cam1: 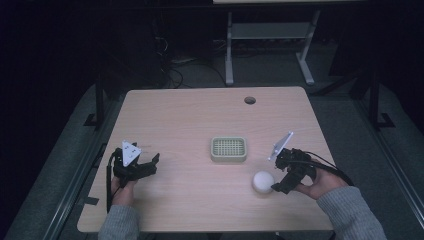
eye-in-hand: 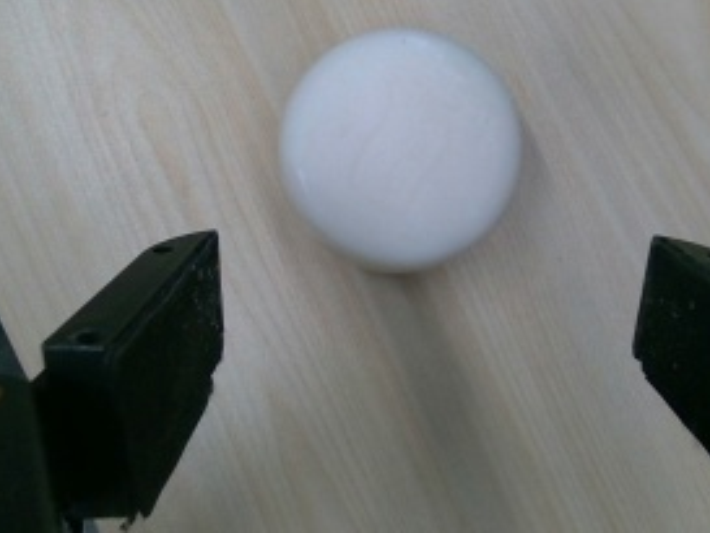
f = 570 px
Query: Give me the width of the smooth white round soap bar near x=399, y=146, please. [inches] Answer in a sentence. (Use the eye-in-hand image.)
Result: The width of the smooth white round soap bar near x=399, y=146 is 2.5 inches.
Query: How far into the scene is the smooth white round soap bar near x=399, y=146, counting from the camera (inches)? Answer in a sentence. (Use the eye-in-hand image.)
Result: The distance between the lens and the smooth white round soap bar near x=399, y=146 is 5.8 inches.
